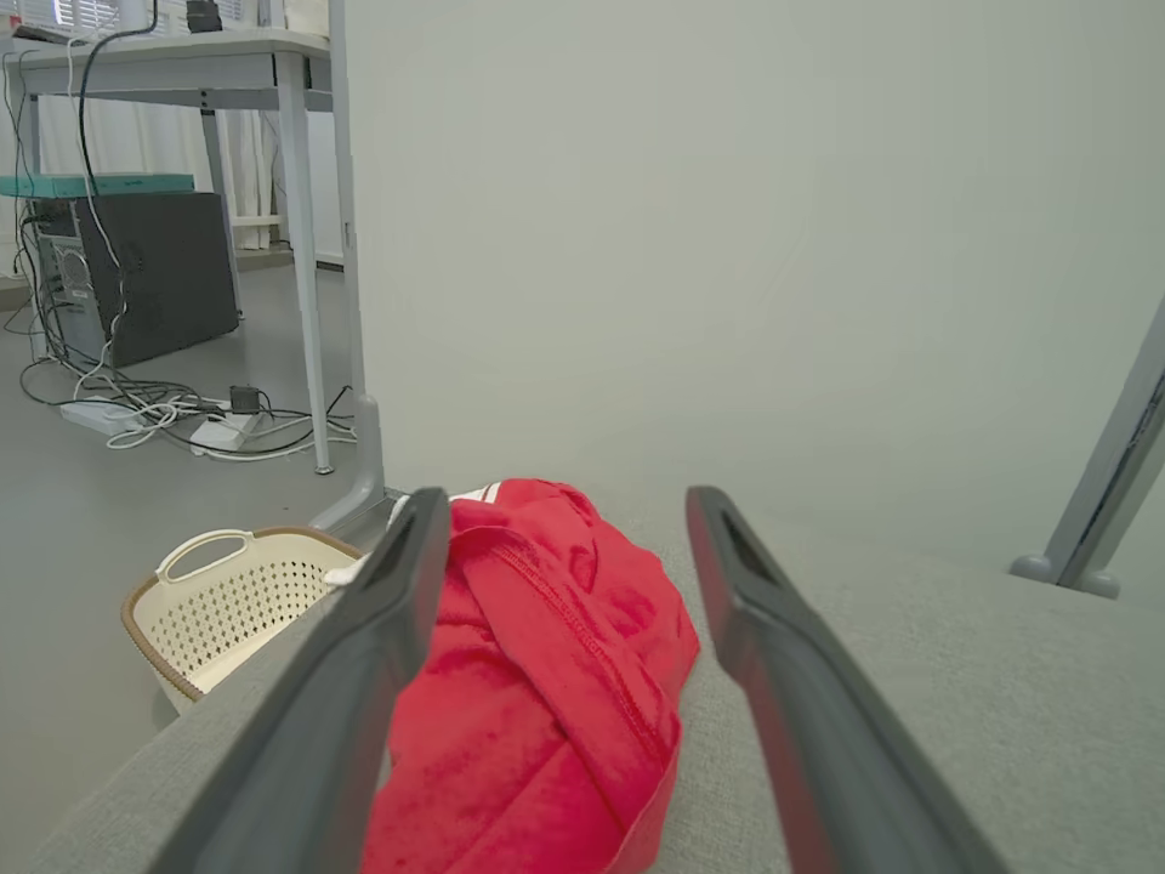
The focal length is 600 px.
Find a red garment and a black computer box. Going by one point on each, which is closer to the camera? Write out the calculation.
Red garment: at (534, 724), depth ≈ 21.7 cm
Black computer box: at (172, 281), depth ≈ 171.1 cm
Depths: 21.7 < 171.1
Closer: red garment
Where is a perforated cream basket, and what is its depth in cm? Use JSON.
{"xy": [205, 614], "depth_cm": 69.9}
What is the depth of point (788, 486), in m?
0.764
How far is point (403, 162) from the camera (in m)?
0.771
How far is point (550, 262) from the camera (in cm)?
76.0
